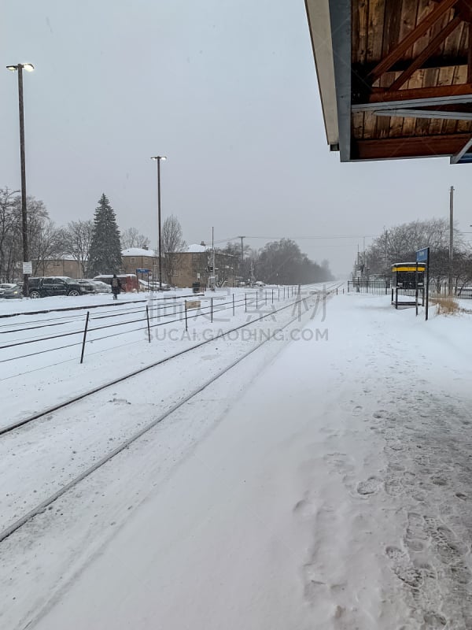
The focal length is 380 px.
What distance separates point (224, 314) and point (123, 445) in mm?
15408

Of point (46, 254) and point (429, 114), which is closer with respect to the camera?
point (429, 114)

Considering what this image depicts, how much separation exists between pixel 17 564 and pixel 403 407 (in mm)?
4713

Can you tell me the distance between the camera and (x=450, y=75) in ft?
14.2

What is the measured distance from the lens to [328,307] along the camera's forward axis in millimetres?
23750

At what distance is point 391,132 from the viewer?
5.68 m

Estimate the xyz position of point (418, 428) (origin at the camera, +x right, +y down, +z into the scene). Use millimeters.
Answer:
(2172, 1355, 4570)

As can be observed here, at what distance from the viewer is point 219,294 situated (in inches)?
1593

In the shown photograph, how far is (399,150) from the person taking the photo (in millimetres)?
5965

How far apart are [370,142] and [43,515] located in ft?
20.3

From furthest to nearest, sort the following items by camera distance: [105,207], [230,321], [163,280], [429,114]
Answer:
1. [163,280]
2. [105,207]
3. [230,321]
4. [429,114]

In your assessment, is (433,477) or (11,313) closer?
(433,477)

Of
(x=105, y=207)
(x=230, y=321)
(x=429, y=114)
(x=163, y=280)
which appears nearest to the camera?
(x=429, y=114)

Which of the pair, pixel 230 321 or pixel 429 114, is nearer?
pixel 429 114

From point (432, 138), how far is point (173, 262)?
205 ft

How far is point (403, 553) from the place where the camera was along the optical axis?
2480mm

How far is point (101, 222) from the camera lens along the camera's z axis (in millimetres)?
61125

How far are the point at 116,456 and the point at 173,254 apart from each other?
62968 millimetres

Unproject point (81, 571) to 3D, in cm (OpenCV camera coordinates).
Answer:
(-99, 164, 246)

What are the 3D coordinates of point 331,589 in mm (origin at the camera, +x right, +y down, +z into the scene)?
(553, 1587, 2219)

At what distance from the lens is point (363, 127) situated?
5.52 m

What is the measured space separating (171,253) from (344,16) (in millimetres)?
62343

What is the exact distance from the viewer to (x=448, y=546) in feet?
8.36
